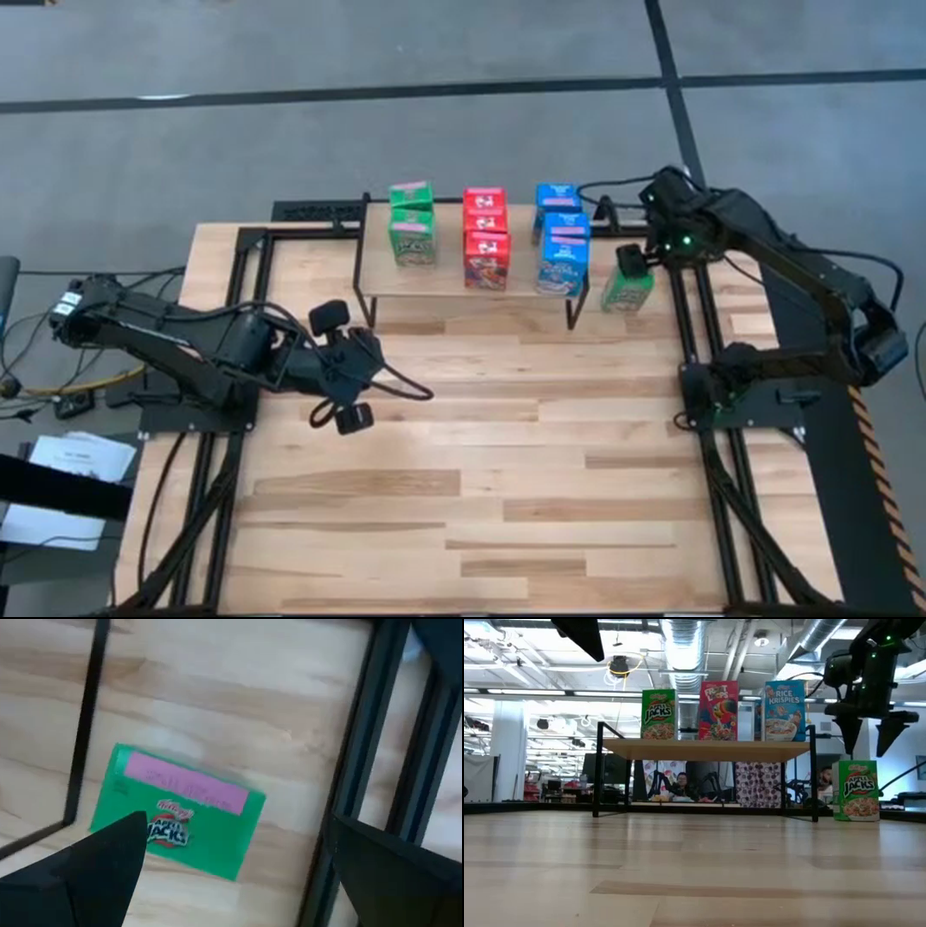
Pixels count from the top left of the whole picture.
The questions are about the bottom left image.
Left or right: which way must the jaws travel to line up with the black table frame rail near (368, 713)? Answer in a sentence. Relative to the end effector, the black table frame rail near (368, 713) falls on the right.
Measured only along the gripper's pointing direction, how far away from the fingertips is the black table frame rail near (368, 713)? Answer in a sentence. The black table frame rail near (368, 713) lies ahead of the gripper tips, along the gripper axis, by 5.0 in.
